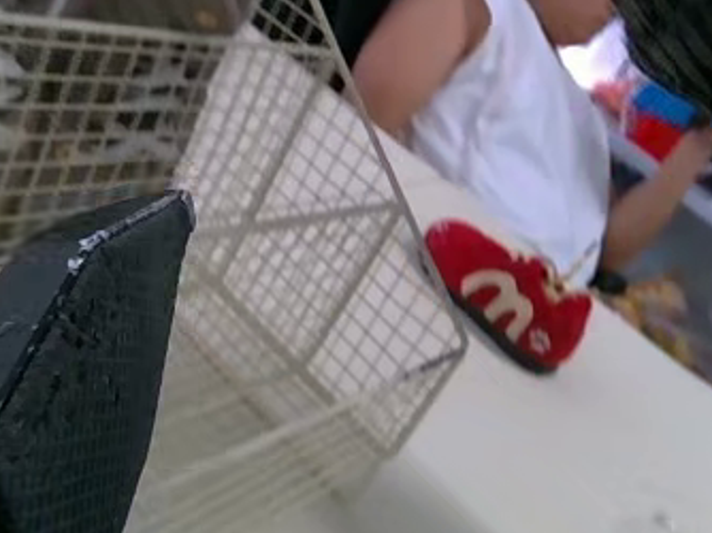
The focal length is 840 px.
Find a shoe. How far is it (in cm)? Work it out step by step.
Pixel: (514, 295)
Opposite edges: (476, 323), (528, 256)
Apparent size = sqrt((528 - 476)^2 + (323 - 256)^2) = 85 px
True size ≈ 6.6 cm
Distance = focal length * true size / apparent size = 840 * 6.6 / 85 = 65.2 cm
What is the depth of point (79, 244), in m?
0.07
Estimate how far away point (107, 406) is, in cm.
7.4
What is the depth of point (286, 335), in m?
0.46
